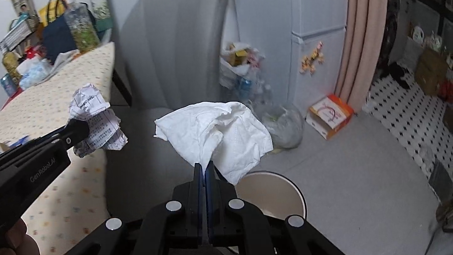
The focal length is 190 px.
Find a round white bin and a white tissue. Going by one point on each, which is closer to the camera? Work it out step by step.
Round white bin: pixel (273, 199), depth ≈ 56.9 cm
White tissue: pixel (220, 134), depth ≈ 13.8 cm
Comparison: 13.8 < 56.9
Answer: white tissue
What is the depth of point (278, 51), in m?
0.90
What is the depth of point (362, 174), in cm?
75.5
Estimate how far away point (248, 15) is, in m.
0.98
